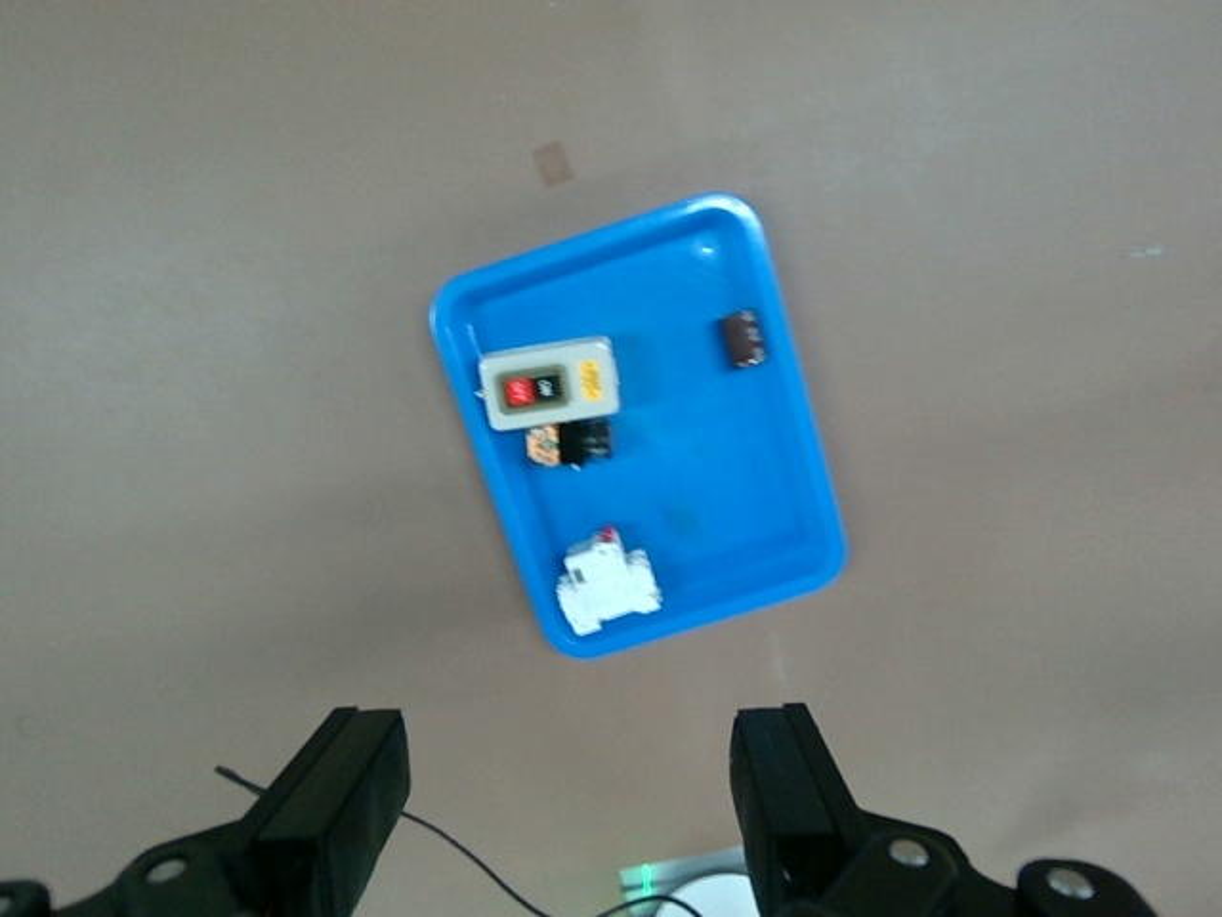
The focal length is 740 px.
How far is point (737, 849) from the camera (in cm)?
71.5
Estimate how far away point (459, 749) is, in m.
0.687
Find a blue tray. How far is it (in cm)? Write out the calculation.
Position in the image: (766, 480)
Edge pixels: (582, 236), (711, 622)
Size in the image = sqrt((711 - 582)**2 + (622 - 236)**2) = 407 px
Physical size ~ 33.0 cm
Distance from the camera = focal length * physical size / size in the image = 740 * 33.0 / 407 = 60.0 cm
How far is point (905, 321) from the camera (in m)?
0.602
